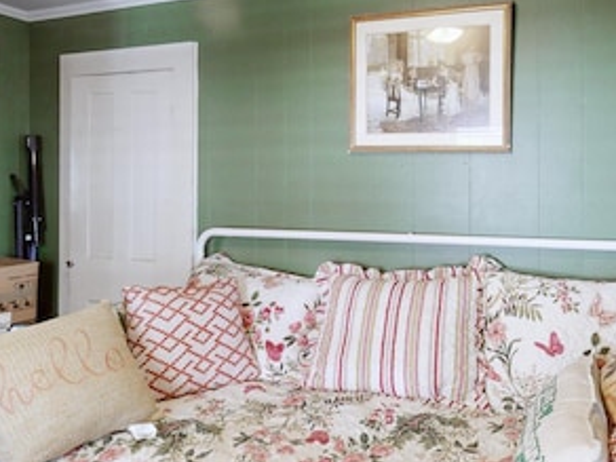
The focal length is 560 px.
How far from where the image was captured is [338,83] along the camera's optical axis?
99.2 inches

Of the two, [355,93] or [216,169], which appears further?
[216,169]

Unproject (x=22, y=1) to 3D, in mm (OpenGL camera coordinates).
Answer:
(-1483, 1243, -3252)

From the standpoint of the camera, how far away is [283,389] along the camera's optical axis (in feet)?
7.16

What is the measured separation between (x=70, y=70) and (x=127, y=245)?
1027 mm

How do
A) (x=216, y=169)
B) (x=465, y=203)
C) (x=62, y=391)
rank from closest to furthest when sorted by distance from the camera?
(x=62, y=391) → (x=465, y=203) → (x=216, y=169)

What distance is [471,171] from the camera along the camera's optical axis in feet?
7.32

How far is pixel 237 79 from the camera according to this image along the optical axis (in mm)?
2807

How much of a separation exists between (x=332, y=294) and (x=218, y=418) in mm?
610

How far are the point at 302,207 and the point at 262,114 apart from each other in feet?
1.61

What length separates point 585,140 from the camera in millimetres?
1974

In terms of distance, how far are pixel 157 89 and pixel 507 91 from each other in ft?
6.01

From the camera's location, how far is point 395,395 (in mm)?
2045

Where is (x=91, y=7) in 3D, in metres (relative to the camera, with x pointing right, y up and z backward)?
(-1.13, 1.22, -3.22)

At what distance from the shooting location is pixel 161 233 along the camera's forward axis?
3.14 m

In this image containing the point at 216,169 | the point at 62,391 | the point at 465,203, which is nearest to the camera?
the point at 62,391

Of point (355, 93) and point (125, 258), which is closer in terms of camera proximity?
point (355, 93)

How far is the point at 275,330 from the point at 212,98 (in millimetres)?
1228

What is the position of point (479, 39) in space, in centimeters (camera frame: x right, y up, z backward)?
(69, 77, -212)

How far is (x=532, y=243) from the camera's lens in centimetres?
208

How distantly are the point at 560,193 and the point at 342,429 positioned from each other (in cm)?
116

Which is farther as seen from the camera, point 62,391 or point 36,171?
point 36,171

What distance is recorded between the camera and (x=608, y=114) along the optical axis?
1920 mm
